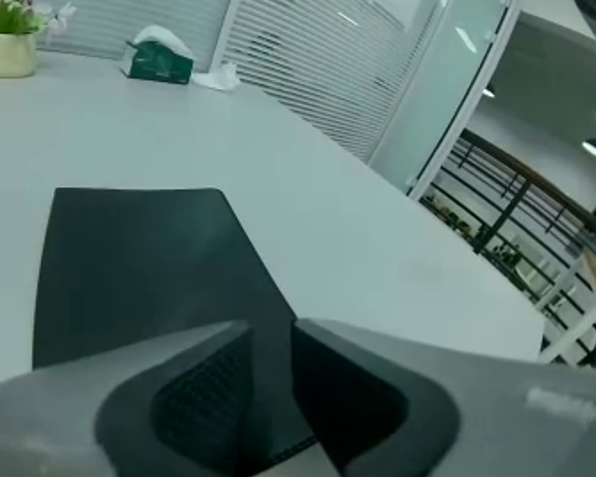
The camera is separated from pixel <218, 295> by 6.8 in.
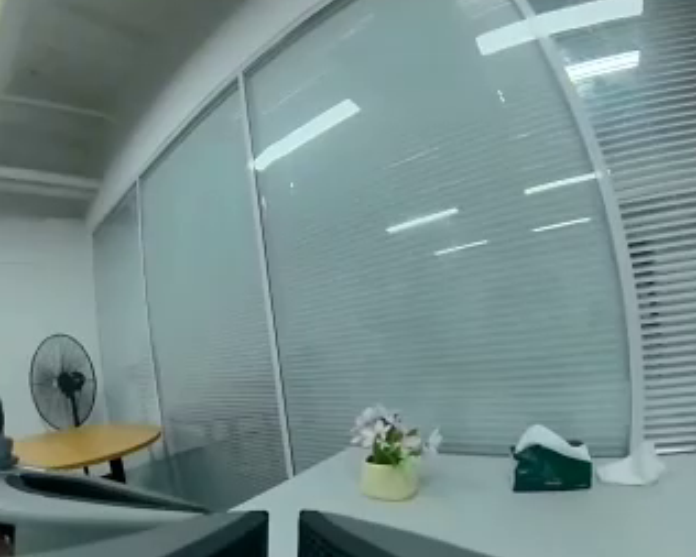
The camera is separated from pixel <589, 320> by 27.2 in.
